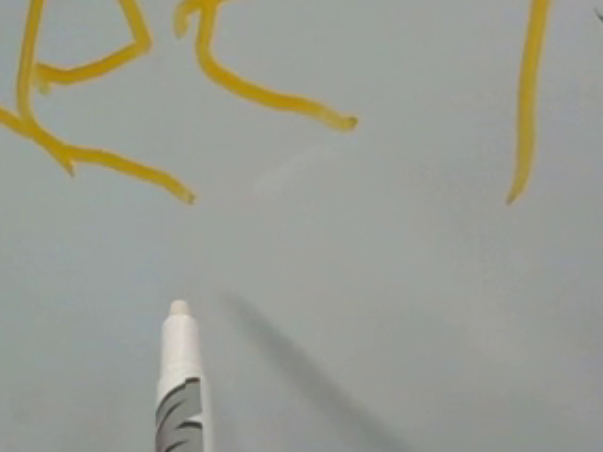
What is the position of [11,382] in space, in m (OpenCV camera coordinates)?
(-0.085, 0.046, 0.262)

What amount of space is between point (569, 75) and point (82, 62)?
11.4 cm

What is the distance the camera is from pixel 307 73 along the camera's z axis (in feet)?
0.726

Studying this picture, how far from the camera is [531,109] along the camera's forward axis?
21.4 centimetres

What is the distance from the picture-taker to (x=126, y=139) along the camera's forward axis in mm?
236

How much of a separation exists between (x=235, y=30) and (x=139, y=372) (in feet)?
0.320

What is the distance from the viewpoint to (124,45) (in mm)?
227

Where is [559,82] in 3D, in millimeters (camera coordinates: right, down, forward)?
(55, -30, 210)

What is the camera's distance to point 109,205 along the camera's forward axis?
243mm

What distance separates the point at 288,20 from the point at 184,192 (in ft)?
0.167

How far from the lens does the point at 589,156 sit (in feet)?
0.705

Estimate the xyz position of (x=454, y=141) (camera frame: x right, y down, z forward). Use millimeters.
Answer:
(34, -19, 221)

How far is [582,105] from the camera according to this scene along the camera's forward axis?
21.1 centimetres

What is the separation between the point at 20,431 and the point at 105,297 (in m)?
0.053

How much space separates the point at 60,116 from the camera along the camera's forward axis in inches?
9.32

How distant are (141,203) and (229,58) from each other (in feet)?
0.147

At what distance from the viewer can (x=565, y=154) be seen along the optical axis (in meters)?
0.216

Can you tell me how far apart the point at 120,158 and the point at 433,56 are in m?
0.081
